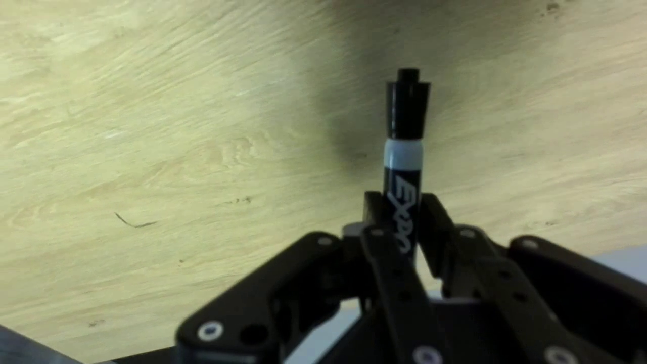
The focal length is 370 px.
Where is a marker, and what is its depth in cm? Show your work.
Location: (407, 92)
Opposite edges: (384, 163), (422, 166)
Size in the image = √((422 - 384)² + (166 - 163)²) = 38 px
True size ≈ 1.6 cm
Distance from the camera = focal length × true size / size in the image = 370 × 1.6 / 38 = 15.6 cm
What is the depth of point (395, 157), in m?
0.163
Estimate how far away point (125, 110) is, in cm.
29.5
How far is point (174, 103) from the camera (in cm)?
29.4
